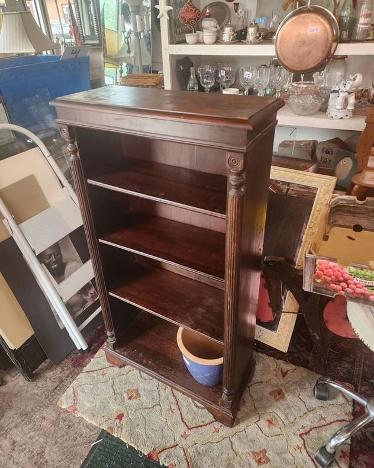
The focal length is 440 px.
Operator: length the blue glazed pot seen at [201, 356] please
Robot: 0.7 feet.
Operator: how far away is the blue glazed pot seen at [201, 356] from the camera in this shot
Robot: 4.9 feet.
